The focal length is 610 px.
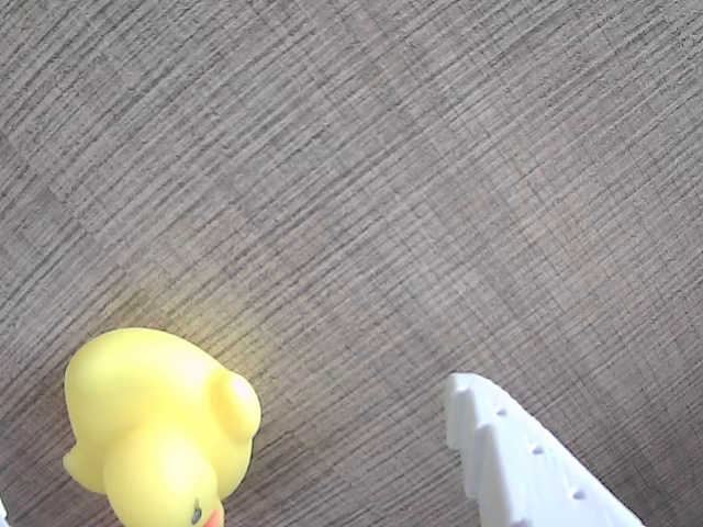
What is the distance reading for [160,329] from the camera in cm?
8.8

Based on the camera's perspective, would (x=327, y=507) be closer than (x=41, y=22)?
No

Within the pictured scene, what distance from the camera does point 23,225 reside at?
0.077 m

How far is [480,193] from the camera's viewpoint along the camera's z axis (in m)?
0.090

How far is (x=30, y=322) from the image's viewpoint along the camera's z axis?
3.25 inches

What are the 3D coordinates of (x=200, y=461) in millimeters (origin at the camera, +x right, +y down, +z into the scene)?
(-27, 28, 76)

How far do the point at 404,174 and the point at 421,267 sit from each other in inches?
0.60

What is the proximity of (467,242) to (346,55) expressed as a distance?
0.034 metres

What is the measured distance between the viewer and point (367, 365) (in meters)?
0.099

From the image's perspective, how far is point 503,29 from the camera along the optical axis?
80 millimetres

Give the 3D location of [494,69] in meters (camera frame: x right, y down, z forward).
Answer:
(0.014, -0.028, 0.083)

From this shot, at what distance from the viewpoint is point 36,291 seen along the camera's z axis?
0.081 metres

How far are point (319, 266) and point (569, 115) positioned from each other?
0.147 feet

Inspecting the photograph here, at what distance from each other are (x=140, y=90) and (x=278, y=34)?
0.021m

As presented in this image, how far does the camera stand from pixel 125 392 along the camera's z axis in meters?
0.075

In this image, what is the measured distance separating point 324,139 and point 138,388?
0.144 ft

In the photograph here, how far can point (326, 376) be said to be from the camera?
98 mm

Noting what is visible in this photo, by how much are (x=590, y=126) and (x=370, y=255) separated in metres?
0.040

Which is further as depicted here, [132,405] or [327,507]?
[327,507]

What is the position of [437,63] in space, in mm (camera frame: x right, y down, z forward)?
(6, -28, 81)
